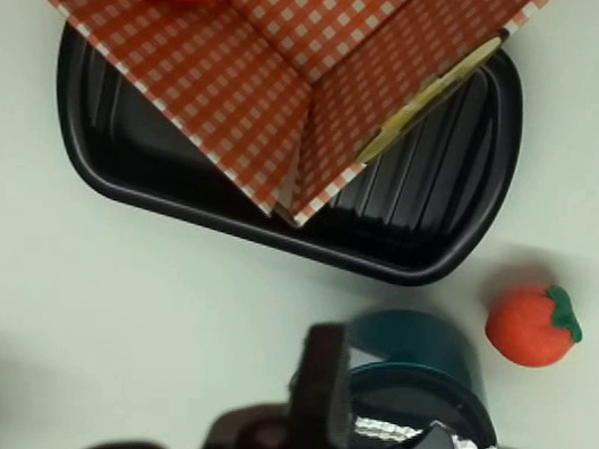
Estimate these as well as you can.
Given the tomato at x=532, y=327, is the black tray at x=401, y=225 left or right of it in the image? Answer in JSON. Answer: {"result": "left"}
Hey, can you tell me if the tomato at x=532, y=327 is wider than 7.7cm? Answer in JSON. Answer: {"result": false}
with the tomato at x=532, y=327 as reference, is the black tray at x=401, y=225 up or down in the image
Answer in JSON. Answer: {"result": "up"}
